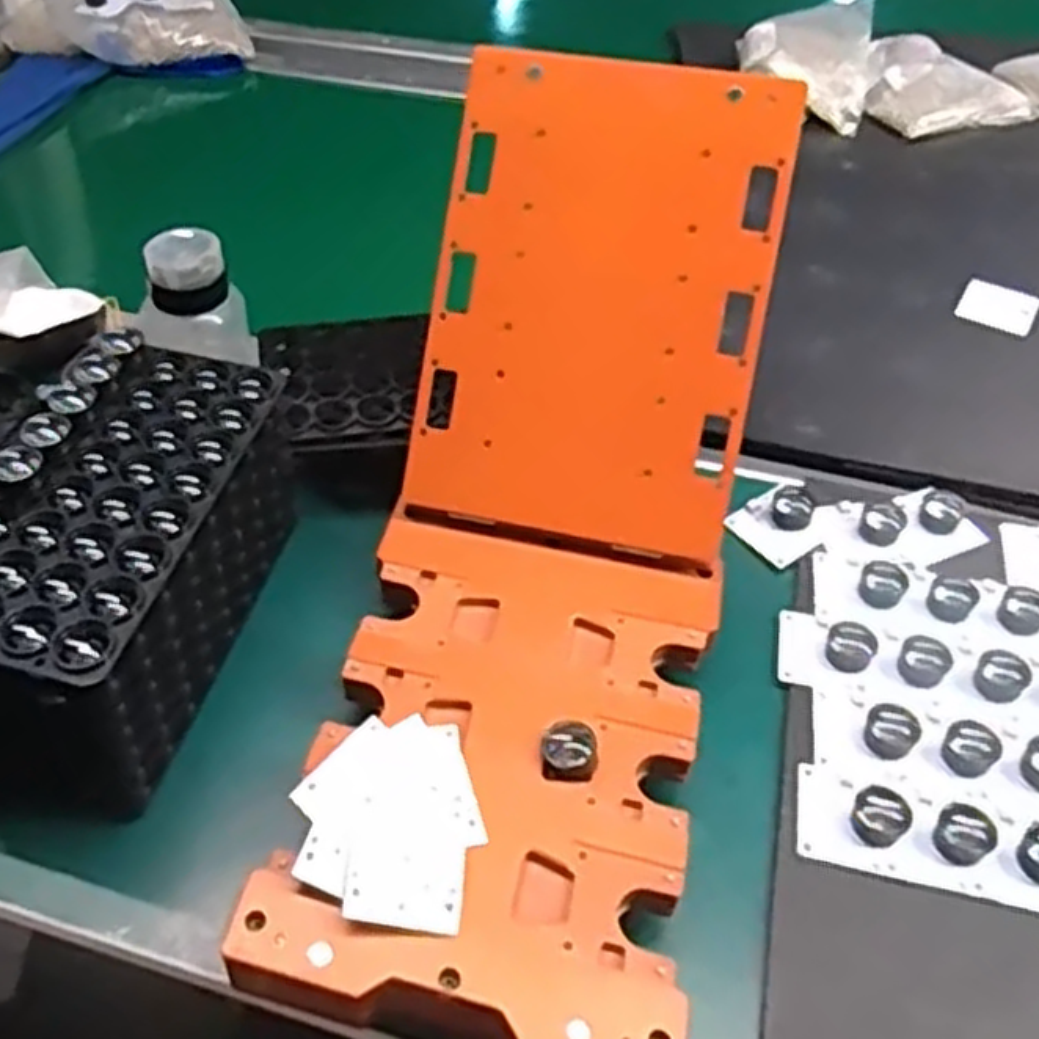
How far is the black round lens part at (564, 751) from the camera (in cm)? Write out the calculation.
Endpoints: (568, 720), (568, 781)
Actual size: about 2.6 cm
Size in pixels = 781 - 720 = 61 px
Focal length: about 1040 px
Depth = focal length * actual size / size in pixels = 1040 * 2.6 / 61 = 44.3 cm
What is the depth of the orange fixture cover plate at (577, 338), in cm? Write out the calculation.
Endpoints: (649, 61), (564, 541)
Actual size: about 24.2 cm
Size in pixels = sqrt((649 - 564)^2 + (541 - 61)^2) = 487 px
Depth = focal length * actual size / size in pixels = 1040 * 24.2 / 487 = 51.7 cm
